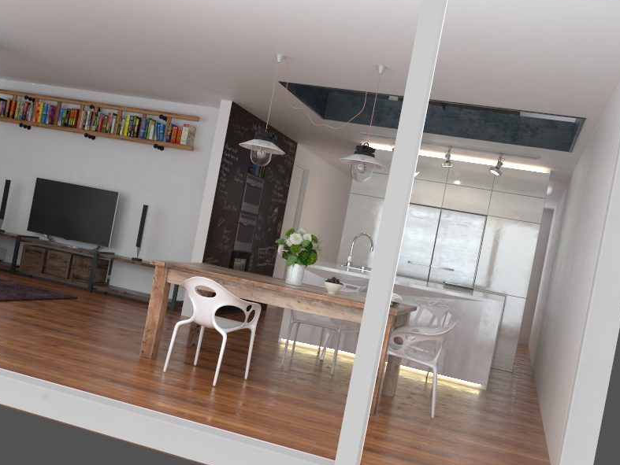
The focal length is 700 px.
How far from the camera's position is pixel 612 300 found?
8.88 feet

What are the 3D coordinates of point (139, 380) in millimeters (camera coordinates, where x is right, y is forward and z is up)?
(-1102, 4488, -955)

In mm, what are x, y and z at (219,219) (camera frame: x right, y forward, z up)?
(-1058, 8180, 155)

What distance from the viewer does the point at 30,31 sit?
21.1ft

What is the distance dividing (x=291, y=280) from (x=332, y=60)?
1738mm

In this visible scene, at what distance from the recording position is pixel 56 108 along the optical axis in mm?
9124

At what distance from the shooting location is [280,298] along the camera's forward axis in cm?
500

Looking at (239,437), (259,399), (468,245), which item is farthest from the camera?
(468,245)

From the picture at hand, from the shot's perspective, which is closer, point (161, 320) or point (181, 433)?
point (181, 433)

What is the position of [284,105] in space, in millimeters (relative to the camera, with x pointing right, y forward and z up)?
(-273, 7621, 1382)

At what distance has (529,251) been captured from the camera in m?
8.39

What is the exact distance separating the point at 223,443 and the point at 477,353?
404cm

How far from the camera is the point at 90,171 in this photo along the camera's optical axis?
9.08 metres

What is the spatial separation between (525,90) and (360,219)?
398 centimetres

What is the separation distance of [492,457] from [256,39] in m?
3.38

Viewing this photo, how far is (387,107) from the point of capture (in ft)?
25.5

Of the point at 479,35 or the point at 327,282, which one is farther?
the point at 327,282

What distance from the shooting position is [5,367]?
418 cm

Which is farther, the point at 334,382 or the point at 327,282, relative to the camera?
the point at 334,382

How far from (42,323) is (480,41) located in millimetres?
4110

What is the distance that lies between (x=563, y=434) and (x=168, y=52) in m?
4.82

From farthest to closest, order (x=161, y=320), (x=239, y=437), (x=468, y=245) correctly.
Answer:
(x=468, y=245) > (x=161, y=320) > (x=239, y=437)

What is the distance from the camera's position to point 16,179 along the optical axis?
9.40 metres
